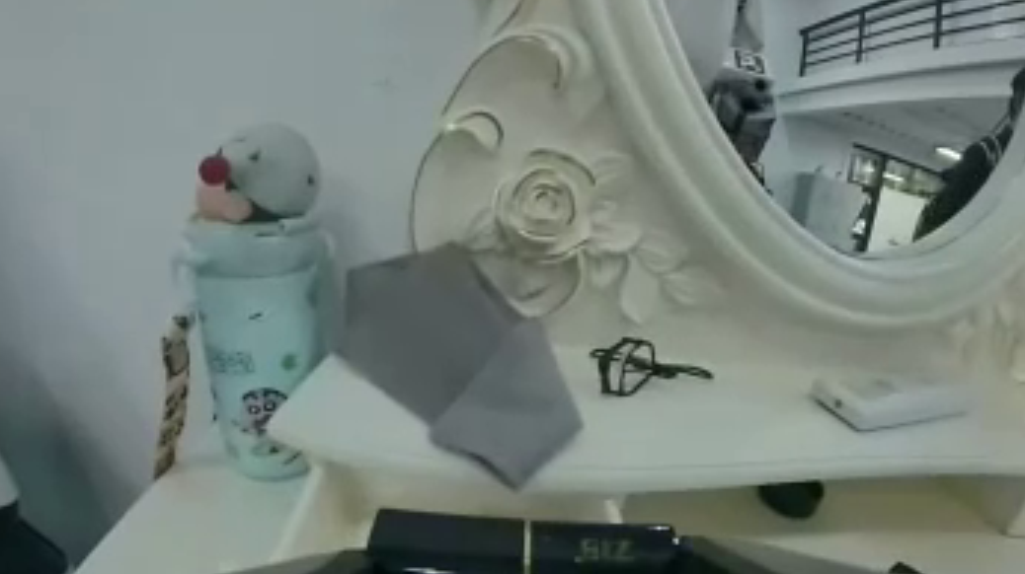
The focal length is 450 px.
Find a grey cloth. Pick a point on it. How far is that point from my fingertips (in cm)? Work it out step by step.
Where the fingertips would meet: pixel (546, 542), depth ~ 11.0 cm
Grey cloth: pixel (433, 335), depth ~ 24.0 cm
Ahead = object depth - fingertip depth = 24.0 - 11.0 = 13.0 cm
Right of the fingertips ~ -5.2 cm
Down from the fingertips ~ -5.4 cm
Total distance = sqrt(ahead**2 + right**2 + down**2) = sqrt(13.0**2 + (-5.2)**2 + (-5.4)**2) = 15.0 cm
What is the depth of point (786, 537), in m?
0.280
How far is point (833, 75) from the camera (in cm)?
376.0
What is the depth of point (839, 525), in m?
0.290
